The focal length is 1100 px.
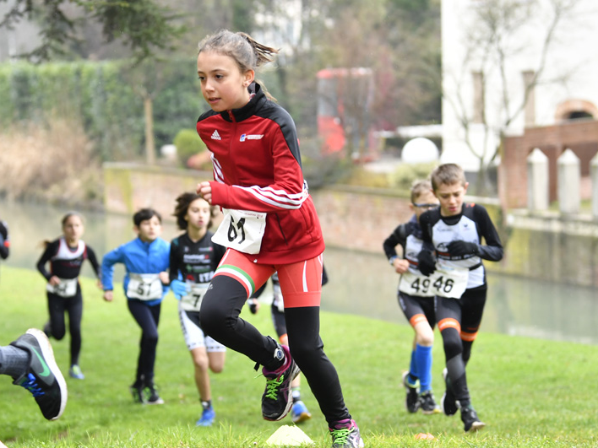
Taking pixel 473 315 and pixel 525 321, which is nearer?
pixel 473 315

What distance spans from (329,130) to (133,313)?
30.1 metres

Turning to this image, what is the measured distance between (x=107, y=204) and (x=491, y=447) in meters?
41.7

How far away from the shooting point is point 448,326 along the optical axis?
28.3 feet

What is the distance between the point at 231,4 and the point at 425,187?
4067 cm

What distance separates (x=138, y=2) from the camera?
12215mm

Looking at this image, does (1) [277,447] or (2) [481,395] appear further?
(2) [481,395]

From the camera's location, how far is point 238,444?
615 centimetres

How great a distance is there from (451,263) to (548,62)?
3199cm

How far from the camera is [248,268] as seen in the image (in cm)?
555

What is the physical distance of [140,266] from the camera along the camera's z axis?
11.3m

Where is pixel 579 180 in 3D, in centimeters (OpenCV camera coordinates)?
(761, -116, 3024)

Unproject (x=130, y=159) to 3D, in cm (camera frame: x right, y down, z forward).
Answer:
(-753, -291, 4884)

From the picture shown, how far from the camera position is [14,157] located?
5039cm

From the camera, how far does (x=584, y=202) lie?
31823 millimetres

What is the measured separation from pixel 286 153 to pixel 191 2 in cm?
4395

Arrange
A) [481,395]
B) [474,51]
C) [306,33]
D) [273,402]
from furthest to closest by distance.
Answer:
1. [306,33]
2. [474,51]
3. [481,395]
4. [273,402]

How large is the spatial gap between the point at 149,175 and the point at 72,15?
704cm

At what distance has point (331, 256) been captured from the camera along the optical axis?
34703 mm

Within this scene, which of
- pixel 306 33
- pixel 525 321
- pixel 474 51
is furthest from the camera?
pixel 306 33

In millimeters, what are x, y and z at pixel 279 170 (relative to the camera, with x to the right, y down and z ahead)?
(-98, -266, 5417)

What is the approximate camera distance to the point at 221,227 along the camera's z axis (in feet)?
18.3

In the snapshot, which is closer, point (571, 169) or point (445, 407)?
point (445, 407)
